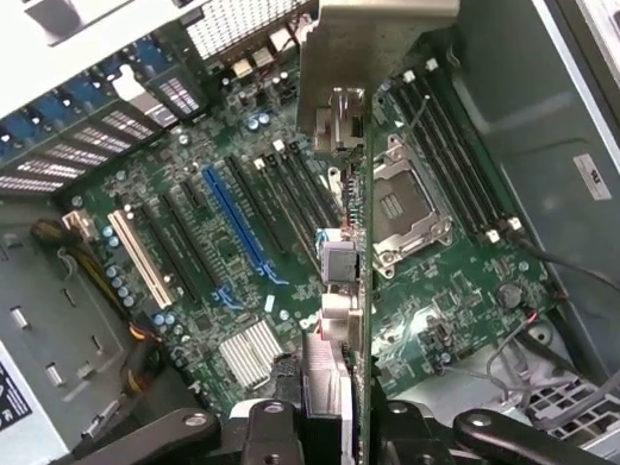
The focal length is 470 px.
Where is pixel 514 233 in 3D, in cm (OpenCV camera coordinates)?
(16.5, 0.1, 38.1)

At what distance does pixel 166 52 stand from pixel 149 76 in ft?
0.055

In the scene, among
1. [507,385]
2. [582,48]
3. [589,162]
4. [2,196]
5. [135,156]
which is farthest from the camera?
[507,385]

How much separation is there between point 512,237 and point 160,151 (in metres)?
0.293

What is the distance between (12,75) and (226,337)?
241 mm

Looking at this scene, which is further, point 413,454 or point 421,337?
point 421,337

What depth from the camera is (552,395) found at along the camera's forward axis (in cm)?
39.4

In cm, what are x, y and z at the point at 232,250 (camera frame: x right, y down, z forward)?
(-6.3, 1.5, 38.1)

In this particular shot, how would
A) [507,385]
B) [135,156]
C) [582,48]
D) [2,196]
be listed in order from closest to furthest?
1. [582,48]
2. [2,196]
3. [135,156]
4. [507,385]

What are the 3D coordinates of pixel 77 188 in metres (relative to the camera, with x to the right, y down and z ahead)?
(-0.188, -0.036, 0.373)

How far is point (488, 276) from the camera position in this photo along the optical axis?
39.3 cm

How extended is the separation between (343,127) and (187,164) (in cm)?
28.1

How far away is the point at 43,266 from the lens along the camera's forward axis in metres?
0.311

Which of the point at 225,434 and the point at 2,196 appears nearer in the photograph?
the point at 225,434

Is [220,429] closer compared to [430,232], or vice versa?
[220,429]

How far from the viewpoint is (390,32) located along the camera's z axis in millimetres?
86

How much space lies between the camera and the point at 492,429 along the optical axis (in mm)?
98

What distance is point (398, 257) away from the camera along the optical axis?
38.5 centimetres

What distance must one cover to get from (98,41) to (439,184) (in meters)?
0.270

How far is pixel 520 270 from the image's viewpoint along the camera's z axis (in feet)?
1.292

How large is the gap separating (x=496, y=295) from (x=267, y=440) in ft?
1.121

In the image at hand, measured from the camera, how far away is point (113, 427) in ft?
0.850

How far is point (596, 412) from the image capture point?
1.154 ft
